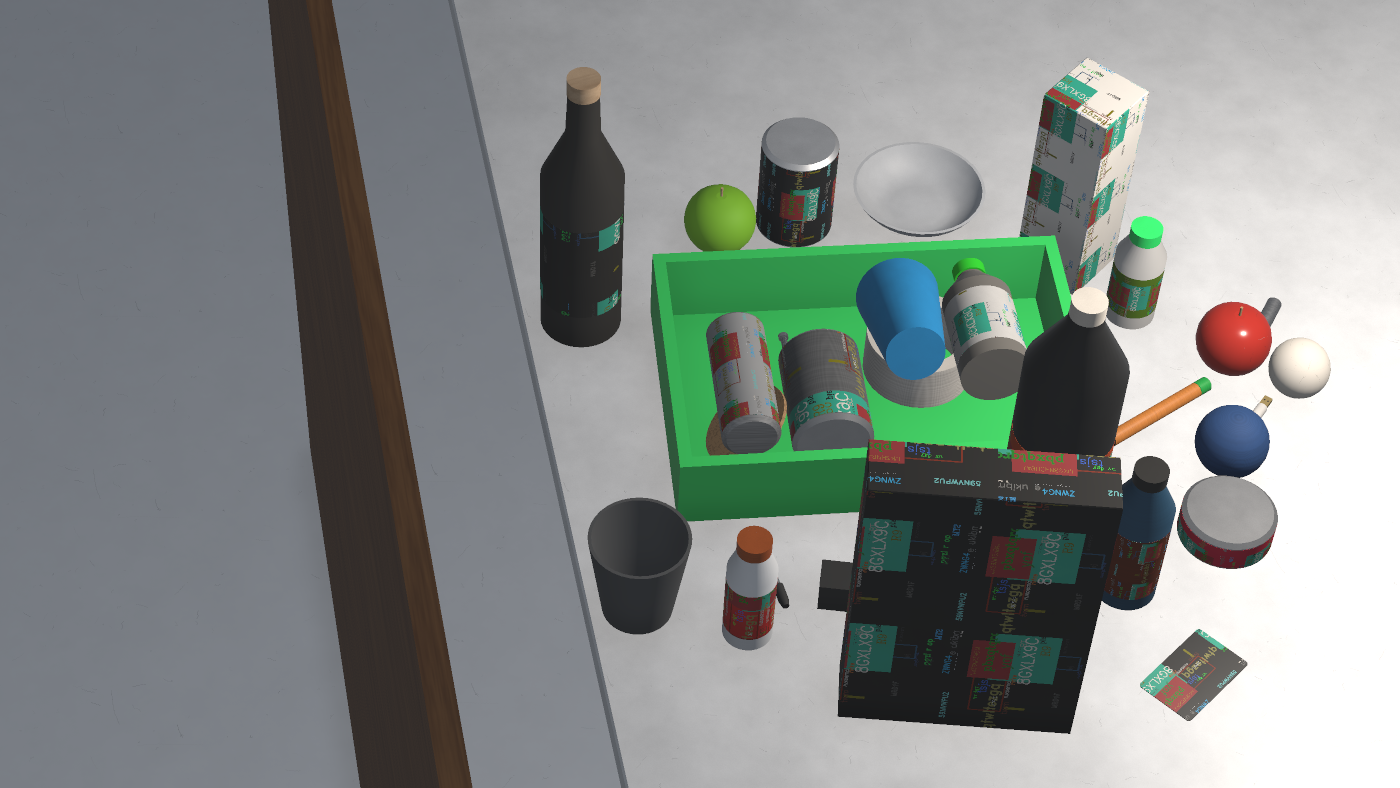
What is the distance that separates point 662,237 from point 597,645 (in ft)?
1.63

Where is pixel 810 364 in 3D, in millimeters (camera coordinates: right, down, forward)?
(99, -26, 2560)

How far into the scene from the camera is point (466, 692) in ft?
11.55

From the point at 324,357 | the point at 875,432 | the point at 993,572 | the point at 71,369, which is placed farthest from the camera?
the point at 71,369

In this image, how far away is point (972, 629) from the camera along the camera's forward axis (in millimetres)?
2293

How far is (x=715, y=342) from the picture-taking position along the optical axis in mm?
2561

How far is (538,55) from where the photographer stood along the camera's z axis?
293.3cm

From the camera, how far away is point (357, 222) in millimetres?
2085

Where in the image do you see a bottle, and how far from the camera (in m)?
(983, 332), 2.535 m

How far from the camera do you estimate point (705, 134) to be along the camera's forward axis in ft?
9.40

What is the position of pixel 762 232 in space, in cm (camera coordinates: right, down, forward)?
(6.1, -15.7, 276.5)

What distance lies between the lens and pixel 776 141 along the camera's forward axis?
2.70m

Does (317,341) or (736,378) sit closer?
(736,378)

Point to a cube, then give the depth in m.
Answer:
[834, 585], 2.448 m

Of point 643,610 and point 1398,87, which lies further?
point 1398,87

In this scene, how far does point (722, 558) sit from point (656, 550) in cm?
7.6

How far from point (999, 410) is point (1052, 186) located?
219mm

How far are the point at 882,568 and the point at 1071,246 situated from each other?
569mm

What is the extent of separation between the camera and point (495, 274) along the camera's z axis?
4.00 metres
